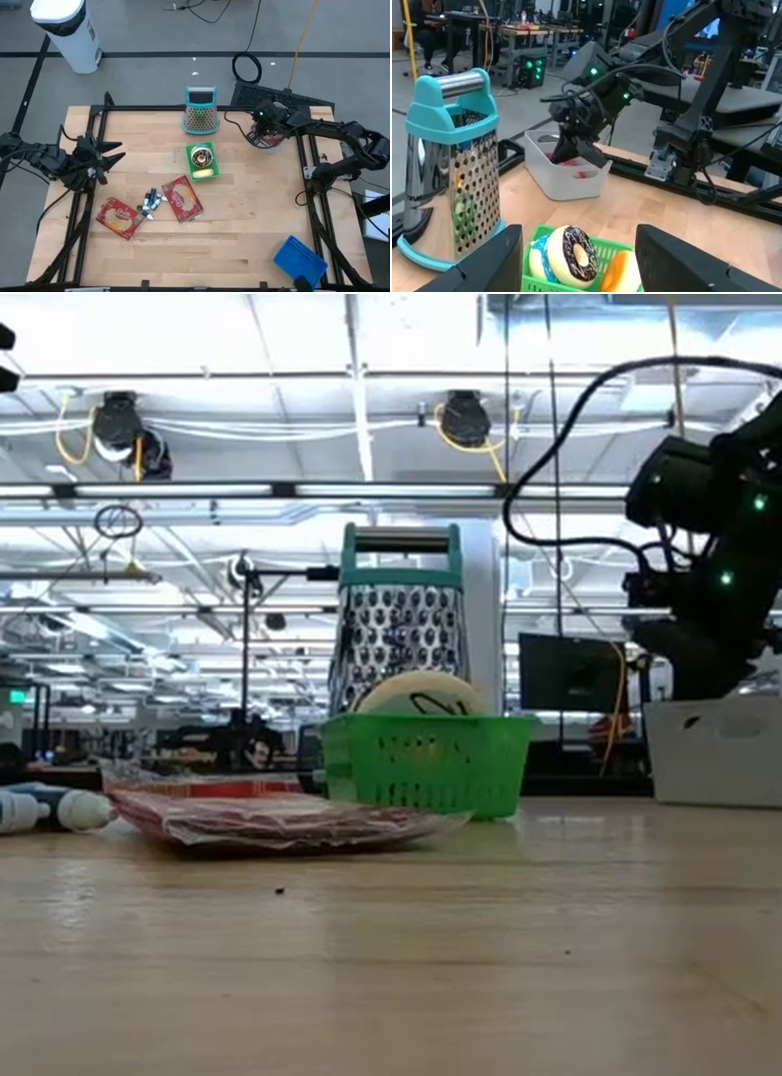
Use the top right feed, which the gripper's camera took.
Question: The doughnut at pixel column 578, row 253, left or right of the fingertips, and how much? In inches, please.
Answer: right 1 inch

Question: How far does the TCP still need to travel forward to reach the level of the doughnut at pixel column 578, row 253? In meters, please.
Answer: 0.27 meters

